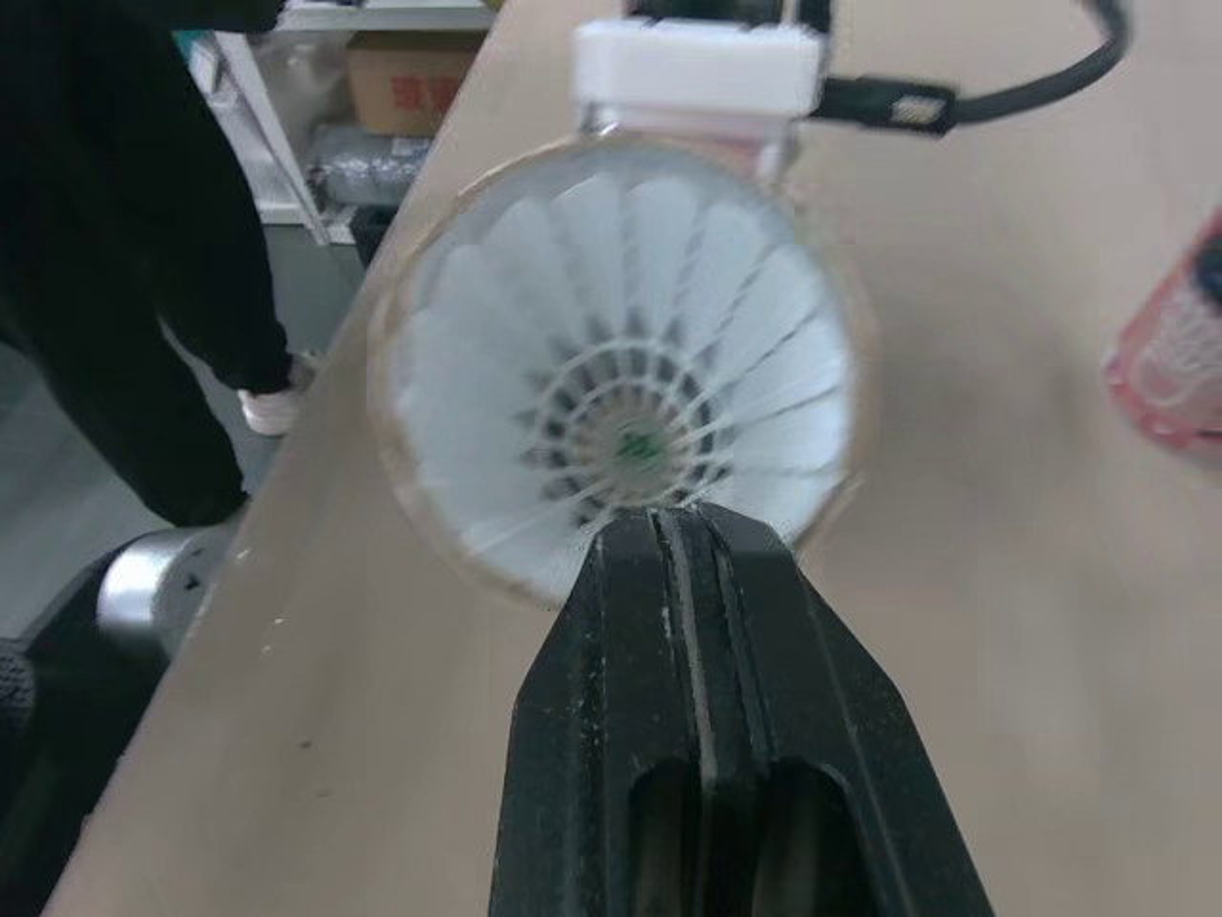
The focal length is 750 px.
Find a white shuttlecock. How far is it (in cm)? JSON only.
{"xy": [621, 335], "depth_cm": 13.7}
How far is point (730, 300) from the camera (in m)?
0.122
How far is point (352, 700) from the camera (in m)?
0.218
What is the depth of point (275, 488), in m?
0.265
